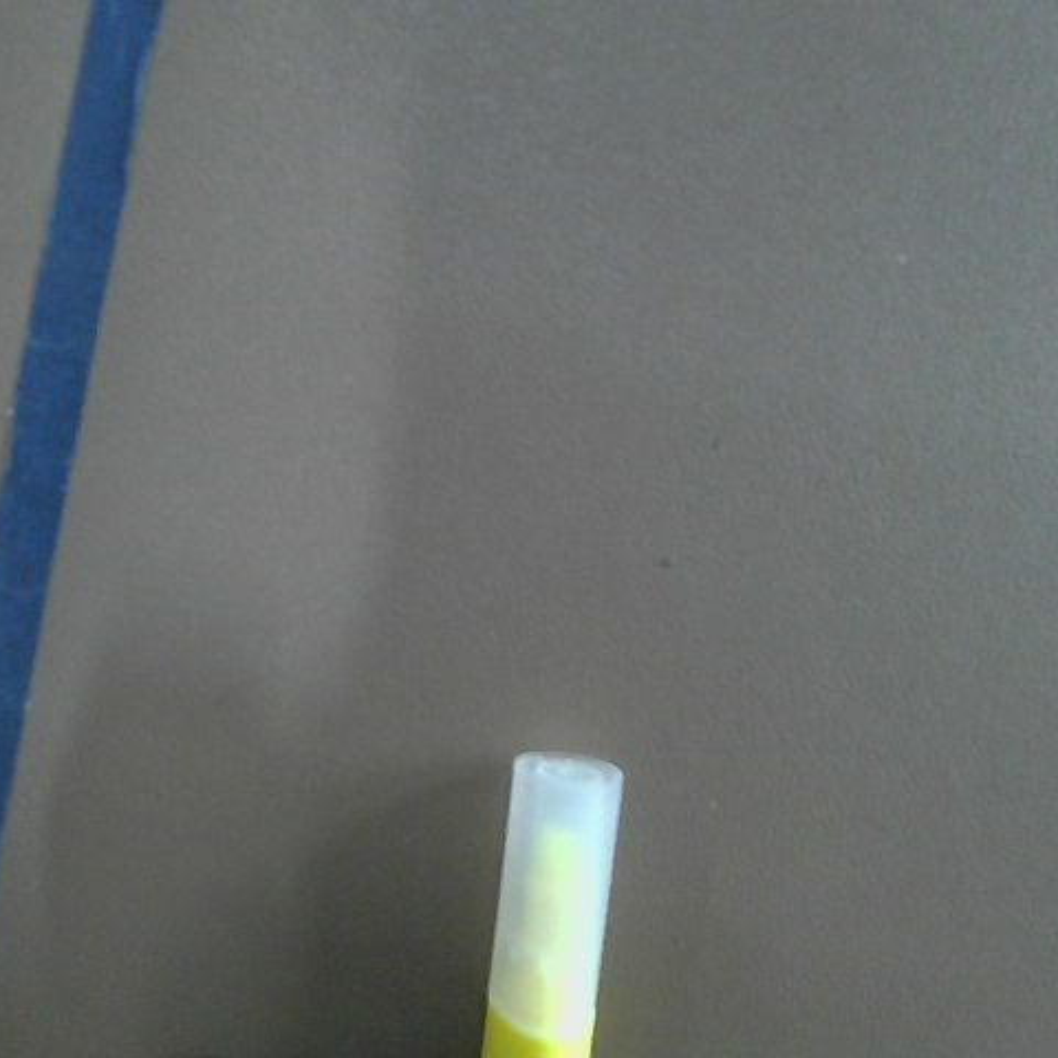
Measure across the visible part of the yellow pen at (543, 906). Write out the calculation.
Actual size ≈ 1.5 cm
Opposite edges: (500, 902), (605, 914)
Apparent size = √((605 − 500)² + (914 − 902)²) = 106 px
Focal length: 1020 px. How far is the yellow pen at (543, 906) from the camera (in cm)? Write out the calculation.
Depth = focal length × actual size / apparent size = 1020 × 1.5 / 106 = 14.4 cm
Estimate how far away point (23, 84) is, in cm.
14.6
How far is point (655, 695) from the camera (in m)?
0.153
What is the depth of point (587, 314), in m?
0.149
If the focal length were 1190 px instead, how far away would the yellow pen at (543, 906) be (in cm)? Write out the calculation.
Depth = focal length × actual size / apparent size = 1190 × 1.5 / 106 = 16.8 cm
